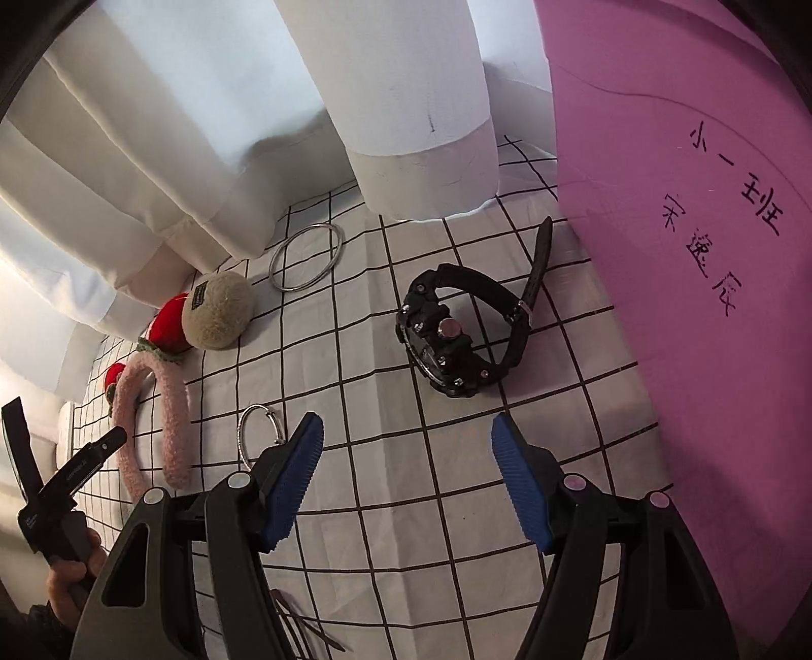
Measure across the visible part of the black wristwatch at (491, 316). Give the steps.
Real size ~ 5.7 cm
Edge pixels: (470, 269), (514, 366)
Apparent size = sqrt((514 - 470)**2 + (366 - 269)**2) = 107 px
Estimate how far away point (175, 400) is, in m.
0.206
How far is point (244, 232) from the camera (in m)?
0.247
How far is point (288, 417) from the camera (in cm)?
19.8
